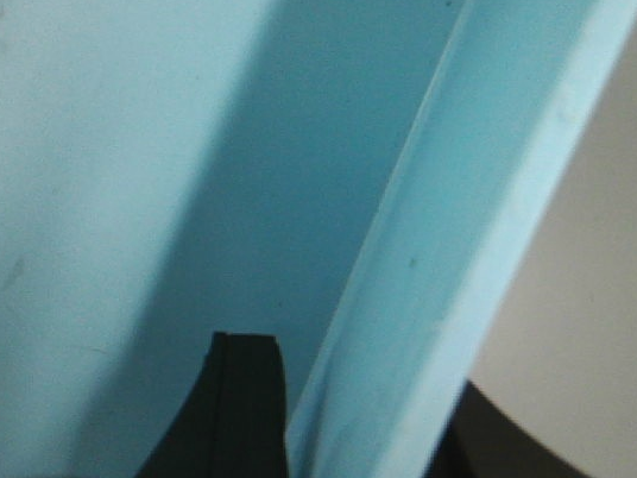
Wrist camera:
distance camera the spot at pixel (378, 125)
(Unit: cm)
16.5 cm
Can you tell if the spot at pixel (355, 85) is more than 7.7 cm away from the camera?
Yep
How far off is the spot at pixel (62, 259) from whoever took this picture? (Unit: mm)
166 mm
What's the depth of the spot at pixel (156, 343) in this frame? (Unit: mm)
172 mm
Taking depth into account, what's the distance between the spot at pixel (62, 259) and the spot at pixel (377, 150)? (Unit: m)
0.093 m
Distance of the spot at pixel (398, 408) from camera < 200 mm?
Yep
